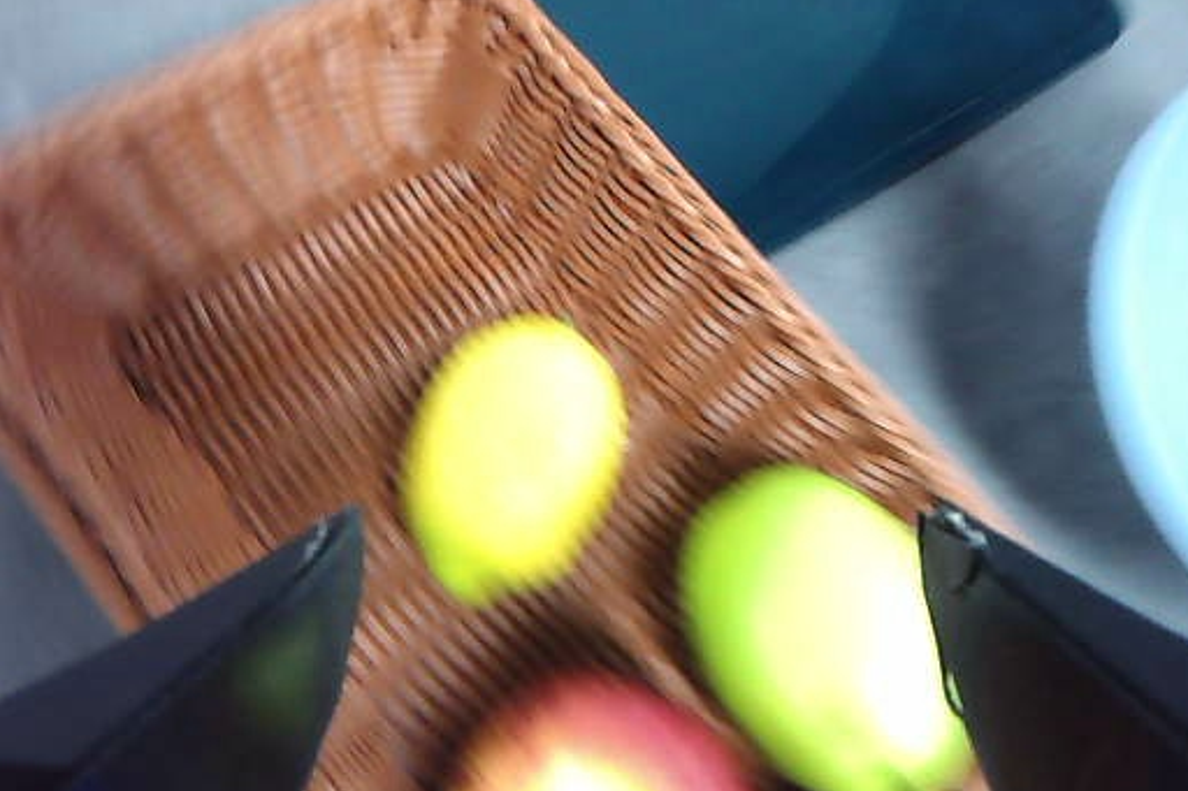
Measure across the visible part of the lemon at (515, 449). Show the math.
Physical span ≈ 7.7 cm
Edges: (437, 577), (583, 340)
Span in pixels = sqrt((583 - 437)^2 + (577 - 340)^2) = 278 px
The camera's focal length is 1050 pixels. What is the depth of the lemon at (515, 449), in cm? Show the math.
Depth = focal length * physical span / span in pixels = 1050 * 7.7 / 278 = 29.1 cm
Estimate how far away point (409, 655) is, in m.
0.306
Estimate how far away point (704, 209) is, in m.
0.329
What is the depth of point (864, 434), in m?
0.314
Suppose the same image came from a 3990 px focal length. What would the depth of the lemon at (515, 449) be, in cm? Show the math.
Depth = focal length * physical span / span in pixels = 3990 * 7.7 / 278 = 110.5 cm
